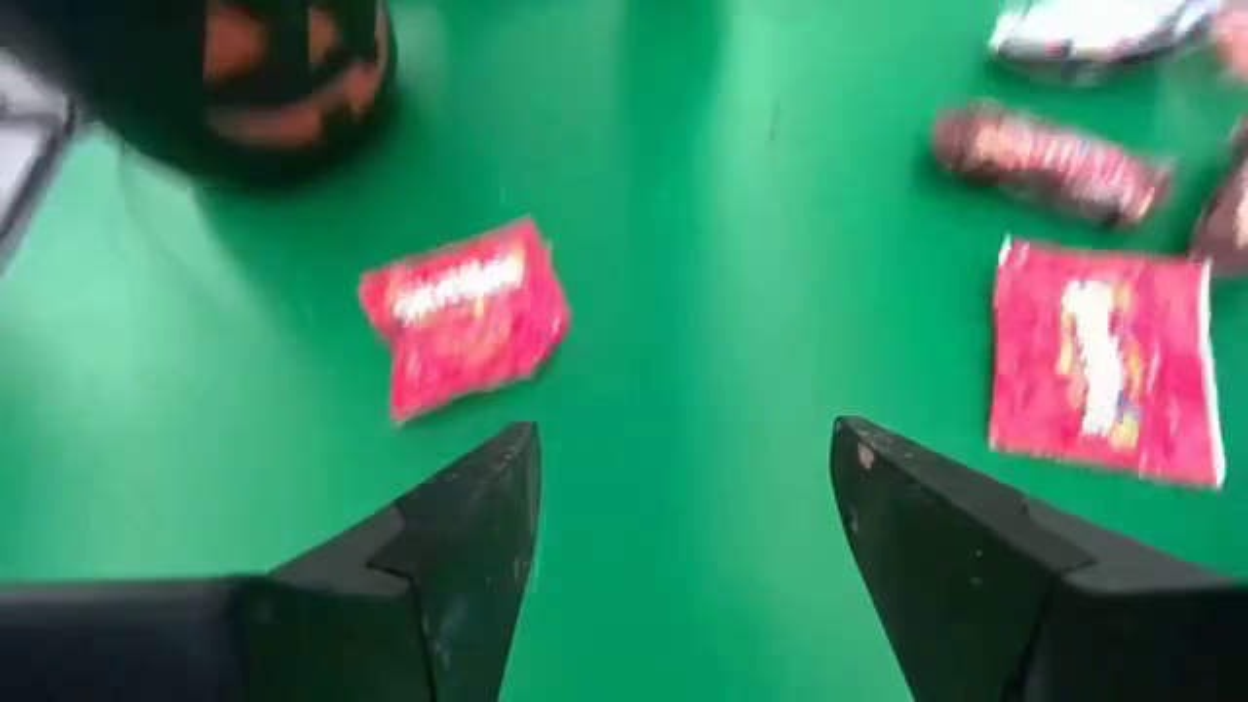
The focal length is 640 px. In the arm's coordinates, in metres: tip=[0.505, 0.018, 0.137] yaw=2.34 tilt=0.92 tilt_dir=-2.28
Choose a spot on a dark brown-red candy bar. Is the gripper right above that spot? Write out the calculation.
Dark brown-red candy bar: pixel (999, 147)
Going straight down, the gripper lands at: (695, 602)
Offset right in the image ≈ 0.141 m
Offset up in the image ≈ 0.175 m
Image right, in the arm's axes = (cos(yaw), sin(yaw)) = (cos(2.34), sin(2.34)) = (-0.696, 0.718)
Image up, in the arm's axes = (-sin(yaw), cos(yaw)) = (-0.718, -0.696)
Move = offset right * image right + offset up * image up = 0.141 * (-0.696, 0.718) + 0.175 * (-0.718, -0.696) = (-0.224, -0.021) m
Target = tip + move = (0.505, 0.018) + (-0.224, -0.021) = (0.281, -0.003) m
Distance to move = sqrt((-0.224)^2 + (-0.021)^2) = 0.225 m
Lined up (within 0.02 m)? 0.225 >= 0.02, so no
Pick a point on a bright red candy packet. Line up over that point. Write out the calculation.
Bright red candy packet: pixel (1102, 387)
Going straight down, the gripper lands at: (695, 602)
Offset right in the image ≈ 0.154 m
Offset up in the image ≈ 0.069 m
Image right, in the arm's axes = (cos(yaw), sin(yaw)) = (cos(2.34), sin(2.34)) = (-0.696, 0.718)
Image up, in the arm's axes = (-sin(yaw), cos(yaw)) = (-0.718, -0.696)
Move = offset right * image right + offset up * image up = 0.154 * (-0.696, 0.718) + 0.069 * (-0.718, -0.696) = (-0.157, 0.063) m
Target = tip + move = (0.505, 0.018) + (-0.157, 0.063) = (0.348, 0.081) m
Distance to move = sqrt((-0.157)^2 + 0.063^2) = 0.169 m
Already lined up (within 0.02 m)? 0.169 >= 0.02, so no
